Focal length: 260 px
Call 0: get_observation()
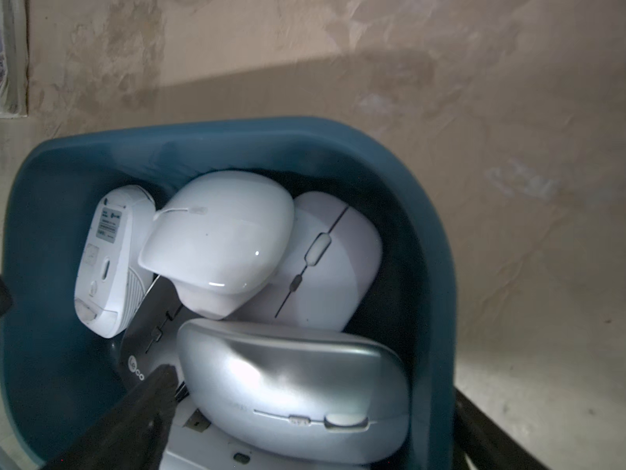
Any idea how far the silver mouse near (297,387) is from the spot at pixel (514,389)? ~3.9 inches
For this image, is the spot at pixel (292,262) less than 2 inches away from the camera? no
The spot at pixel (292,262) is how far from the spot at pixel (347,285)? ~1.0 inches
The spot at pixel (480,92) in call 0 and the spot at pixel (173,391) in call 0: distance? ~6.7 inches
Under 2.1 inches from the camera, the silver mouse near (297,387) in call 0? no
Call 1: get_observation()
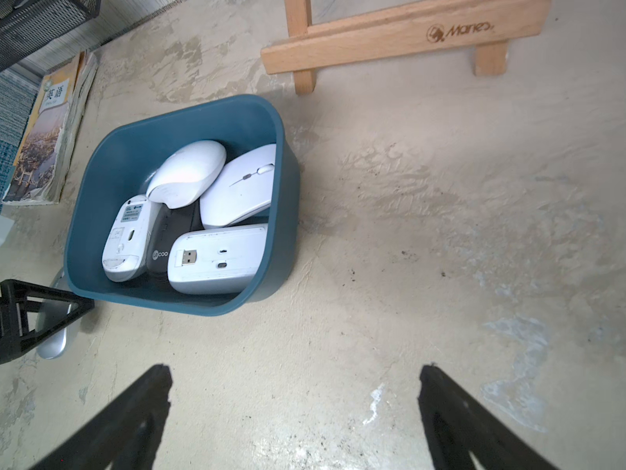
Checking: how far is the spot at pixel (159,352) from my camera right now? ~10.5 inches
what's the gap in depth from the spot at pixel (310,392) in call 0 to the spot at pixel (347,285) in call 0 ~0.9 inches
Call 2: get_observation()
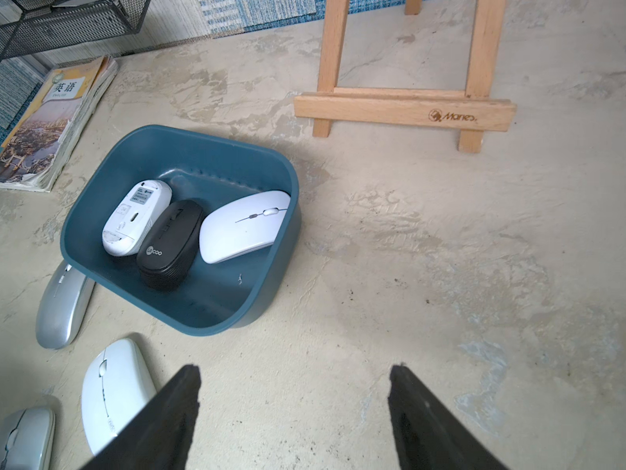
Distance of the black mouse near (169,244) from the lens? ~10.7 inches
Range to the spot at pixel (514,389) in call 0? ~4.9 inches
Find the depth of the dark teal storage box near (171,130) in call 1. ~10.3 inches
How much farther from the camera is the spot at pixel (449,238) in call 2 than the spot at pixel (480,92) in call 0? 5.1 inches
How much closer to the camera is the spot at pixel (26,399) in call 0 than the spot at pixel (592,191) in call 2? 3.3 inches
